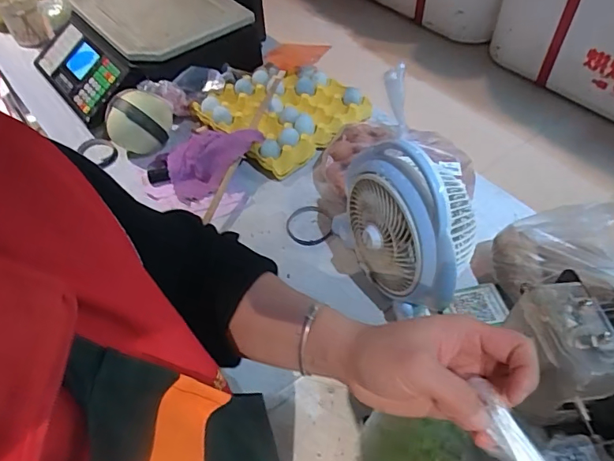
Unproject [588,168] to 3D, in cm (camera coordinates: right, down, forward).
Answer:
(118.3, -26.0, 198.9)

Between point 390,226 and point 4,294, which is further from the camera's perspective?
point 390,226

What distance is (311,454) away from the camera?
61.9 cm

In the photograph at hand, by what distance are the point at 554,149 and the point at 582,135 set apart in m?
0.121

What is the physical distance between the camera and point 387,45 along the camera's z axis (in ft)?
8.531

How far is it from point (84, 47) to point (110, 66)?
4.58 inches

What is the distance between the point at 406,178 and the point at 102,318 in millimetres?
472

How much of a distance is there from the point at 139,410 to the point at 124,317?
5.0 centimetres

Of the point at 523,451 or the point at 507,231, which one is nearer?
the point at 523,451

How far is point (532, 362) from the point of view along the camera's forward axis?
279mm

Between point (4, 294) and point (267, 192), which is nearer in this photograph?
point (4, 294)

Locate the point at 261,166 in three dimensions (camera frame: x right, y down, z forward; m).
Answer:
(-0.089, -0.125, 0.933)

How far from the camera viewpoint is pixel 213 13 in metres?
1.026

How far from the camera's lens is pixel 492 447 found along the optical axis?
29.4 centimetres

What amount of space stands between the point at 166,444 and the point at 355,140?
27.94 inches

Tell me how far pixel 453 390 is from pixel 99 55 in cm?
101.8

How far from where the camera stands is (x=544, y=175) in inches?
82.47

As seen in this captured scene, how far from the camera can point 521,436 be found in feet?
0.924

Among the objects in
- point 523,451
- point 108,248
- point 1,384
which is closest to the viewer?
point 1,384

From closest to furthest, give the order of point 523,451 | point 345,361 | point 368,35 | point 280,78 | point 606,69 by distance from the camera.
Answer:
point 523,451, point 345,361, point 280,78, point 606,69, point 368,35

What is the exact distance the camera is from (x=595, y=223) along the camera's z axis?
2.123 ft

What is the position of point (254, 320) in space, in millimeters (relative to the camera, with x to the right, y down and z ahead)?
(-43, 73, 385)

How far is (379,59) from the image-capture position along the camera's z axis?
2655mm
